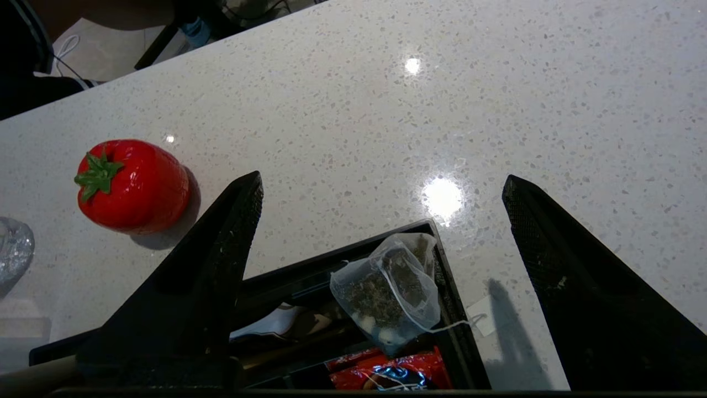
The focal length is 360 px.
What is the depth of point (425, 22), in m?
0.273
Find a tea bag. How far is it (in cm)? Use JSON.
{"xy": [384, 288], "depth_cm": 14.9}
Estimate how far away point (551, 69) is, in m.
0.248
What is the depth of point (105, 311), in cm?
30.9
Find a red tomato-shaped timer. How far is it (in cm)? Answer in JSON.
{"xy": [131, 178], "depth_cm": 25.4}
